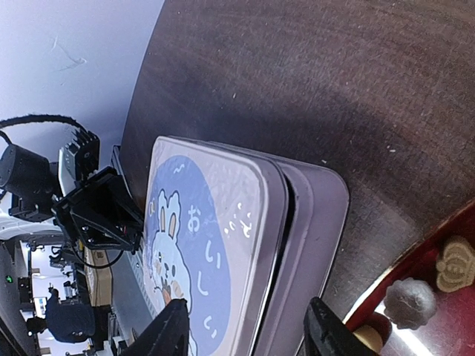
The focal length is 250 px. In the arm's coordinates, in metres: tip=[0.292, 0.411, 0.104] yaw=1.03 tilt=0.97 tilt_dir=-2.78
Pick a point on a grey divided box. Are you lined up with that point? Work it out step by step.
Grey divided box: at (245, 222)
Spot straight below the gripper: (346, 268)
Offset right in the image ≈ -0.019 m
Offset up in the image ≈ 0.035 m
Image right, in the arm's axes = (cos(yaw), sin(yaw)) = (cos(1.03), sin(1.03)) = (0.515, 0.857)
Image up, in the arm's axes = (-sin(yaw), cos(yaw)) = (-0.857, 0.515)
Move = offset right × image right + offset up × image up = -0.019 × (0.515, 0.857) + 0.035 × (-0.857, 0.515) = (-0.040, 0.002) m
New position = tip + move = (0.292, 0.411) + (-0.040, 0.002) = (0.252, 0.413) m
Distance to move = √((-0.040)² + 0.002²) = 0.040 m
Lined up (within 0.02 m)? 0.040 ≥ 0.02, so no
